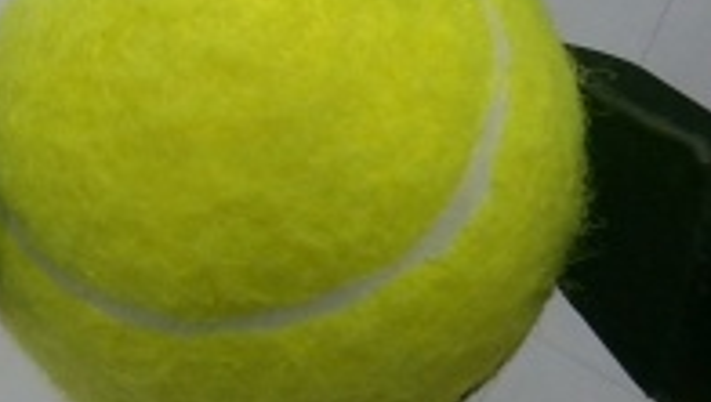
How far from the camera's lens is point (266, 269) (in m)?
0.074

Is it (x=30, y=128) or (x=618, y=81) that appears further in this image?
(x=618, y=81)

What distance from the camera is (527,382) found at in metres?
0.252

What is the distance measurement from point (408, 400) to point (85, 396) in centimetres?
3.5

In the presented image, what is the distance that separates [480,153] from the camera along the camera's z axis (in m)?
0.081

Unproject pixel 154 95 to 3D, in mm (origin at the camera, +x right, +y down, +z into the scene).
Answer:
(-19, -10, 73)

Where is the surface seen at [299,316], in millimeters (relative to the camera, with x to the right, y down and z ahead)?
(-6, 11, 76)

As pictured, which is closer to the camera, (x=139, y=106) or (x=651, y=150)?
(x=139, y=106)

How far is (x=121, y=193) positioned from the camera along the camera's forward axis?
0.242 ft

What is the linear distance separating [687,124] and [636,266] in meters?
0.017

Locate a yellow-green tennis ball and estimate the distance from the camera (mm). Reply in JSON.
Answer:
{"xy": [273, 161], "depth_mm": 73}

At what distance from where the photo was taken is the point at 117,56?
7.4 cm

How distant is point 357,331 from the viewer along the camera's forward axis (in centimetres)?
7.7

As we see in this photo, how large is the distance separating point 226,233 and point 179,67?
1.7 cm

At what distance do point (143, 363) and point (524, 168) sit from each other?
0.141ft

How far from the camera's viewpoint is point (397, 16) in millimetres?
79

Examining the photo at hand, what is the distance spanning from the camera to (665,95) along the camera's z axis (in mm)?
99

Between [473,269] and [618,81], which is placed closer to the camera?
[473,269]
